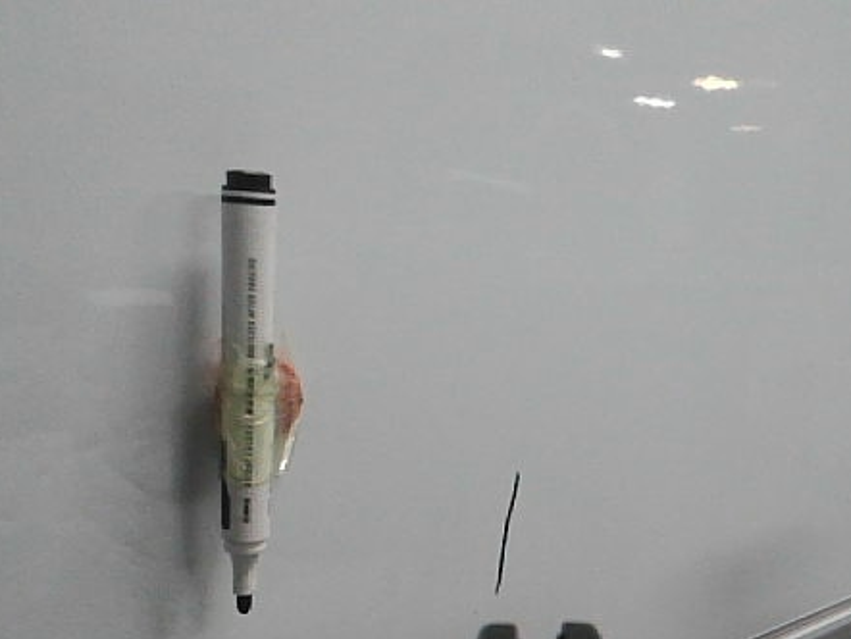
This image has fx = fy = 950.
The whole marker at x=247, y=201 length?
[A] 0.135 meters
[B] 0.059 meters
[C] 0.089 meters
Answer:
A
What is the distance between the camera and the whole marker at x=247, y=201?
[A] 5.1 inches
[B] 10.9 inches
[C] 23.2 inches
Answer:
B
